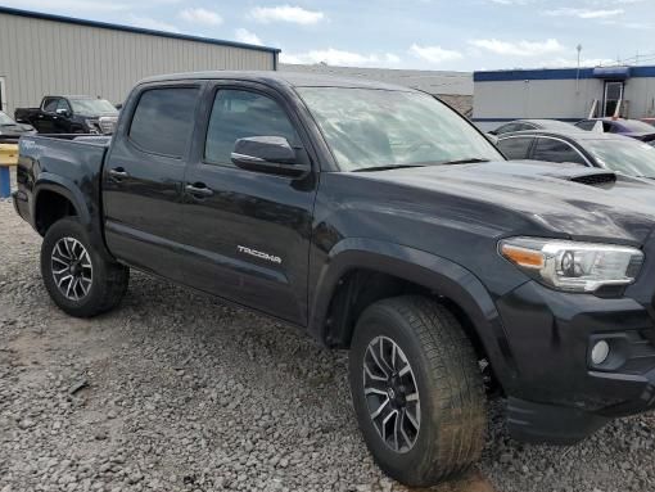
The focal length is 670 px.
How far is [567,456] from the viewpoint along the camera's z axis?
3315 millimetres

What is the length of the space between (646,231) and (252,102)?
7.45ft

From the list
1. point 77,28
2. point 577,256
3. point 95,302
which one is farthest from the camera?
point 77,28

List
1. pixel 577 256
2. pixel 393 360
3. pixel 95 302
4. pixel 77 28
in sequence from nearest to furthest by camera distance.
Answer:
pixel 577 256, pixel 393 360, pixel 95 302, pixel 77 28

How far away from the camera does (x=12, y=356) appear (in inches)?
177

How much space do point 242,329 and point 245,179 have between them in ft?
5.18

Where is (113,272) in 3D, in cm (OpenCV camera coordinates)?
(-156, 20, 500)

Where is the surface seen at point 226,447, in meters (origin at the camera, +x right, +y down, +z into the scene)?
(-0.51, 1.02, 3.43)

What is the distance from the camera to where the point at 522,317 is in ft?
8.20

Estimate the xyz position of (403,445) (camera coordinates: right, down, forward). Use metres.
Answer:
(0.34, 0.88, 2.97)

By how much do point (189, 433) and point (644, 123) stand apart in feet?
48.4

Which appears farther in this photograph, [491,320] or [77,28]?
[77,28]

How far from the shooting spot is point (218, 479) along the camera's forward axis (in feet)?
10.3

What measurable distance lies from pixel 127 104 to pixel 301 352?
2136 mm

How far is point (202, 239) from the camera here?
157 inches

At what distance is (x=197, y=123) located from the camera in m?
4.16

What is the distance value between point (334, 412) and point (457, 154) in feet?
5.39

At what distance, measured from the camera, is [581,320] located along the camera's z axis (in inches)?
95.0

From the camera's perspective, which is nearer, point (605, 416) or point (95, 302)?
point (605, 416)

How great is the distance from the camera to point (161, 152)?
173 inches

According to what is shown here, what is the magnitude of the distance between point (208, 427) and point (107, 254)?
1.86m

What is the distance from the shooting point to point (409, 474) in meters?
2.91

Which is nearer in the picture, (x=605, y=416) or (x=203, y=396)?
(x=605, y=416)
